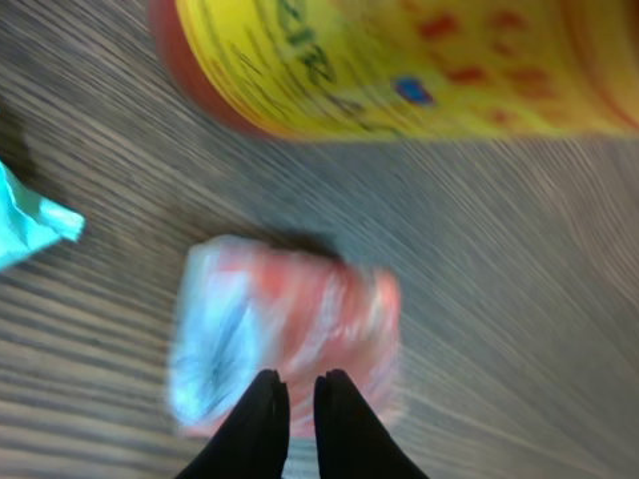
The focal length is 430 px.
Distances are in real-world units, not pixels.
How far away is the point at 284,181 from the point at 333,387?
90 millimetres

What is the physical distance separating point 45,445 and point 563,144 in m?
0.27

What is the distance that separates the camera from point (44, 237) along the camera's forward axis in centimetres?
10.4

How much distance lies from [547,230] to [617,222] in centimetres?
7.5

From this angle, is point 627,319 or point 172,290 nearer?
point 172,290

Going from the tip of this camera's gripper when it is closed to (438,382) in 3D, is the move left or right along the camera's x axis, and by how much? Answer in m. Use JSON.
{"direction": "right", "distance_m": 0.068}

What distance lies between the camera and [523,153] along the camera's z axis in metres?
0.22

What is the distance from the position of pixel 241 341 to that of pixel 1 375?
7.2 centimetres

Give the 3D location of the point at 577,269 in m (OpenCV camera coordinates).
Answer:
(0.162, 0.019, 0.275)

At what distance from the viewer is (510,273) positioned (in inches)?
9.46

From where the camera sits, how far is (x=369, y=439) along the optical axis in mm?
64

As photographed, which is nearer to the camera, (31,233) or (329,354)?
(31,233)

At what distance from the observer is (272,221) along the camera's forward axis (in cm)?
15.8

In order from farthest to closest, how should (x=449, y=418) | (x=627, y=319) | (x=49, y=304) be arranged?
(x=627, y=319) > (x=449, y=418) > (x=49, y=304)

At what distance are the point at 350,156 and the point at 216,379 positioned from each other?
0.10 metres

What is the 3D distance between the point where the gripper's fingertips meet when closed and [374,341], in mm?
84

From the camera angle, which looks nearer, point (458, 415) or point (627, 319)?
point (458, 415)

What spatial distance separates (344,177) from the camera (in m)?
0.17

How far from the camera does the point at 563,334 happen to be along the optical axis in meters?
0.29

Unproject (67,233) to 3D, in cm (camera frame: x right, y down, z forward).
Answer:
(-6.4, -0.2, 10.7)

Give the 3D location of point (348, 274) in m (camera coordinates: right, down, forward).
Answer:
(0.011, 0.014, 0.167)

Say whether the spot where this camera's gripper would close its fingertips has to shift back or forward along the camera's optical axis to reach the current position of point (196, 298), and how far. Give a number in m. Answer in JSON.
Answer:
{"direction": "forward", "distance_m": 0.050}

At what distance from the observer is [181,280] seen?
0.15 meters

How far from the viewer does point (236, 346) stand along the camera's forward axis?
5.74 inches

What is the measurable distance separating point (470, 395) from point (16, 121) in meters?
0.25

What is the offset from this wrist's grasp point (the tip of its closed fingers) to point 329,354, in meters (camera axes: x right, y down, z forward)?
(0.008, 0.009, 0.067)

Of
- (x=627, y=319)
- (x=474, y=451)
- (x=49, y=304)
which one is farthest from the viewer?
(x=627, y=319)
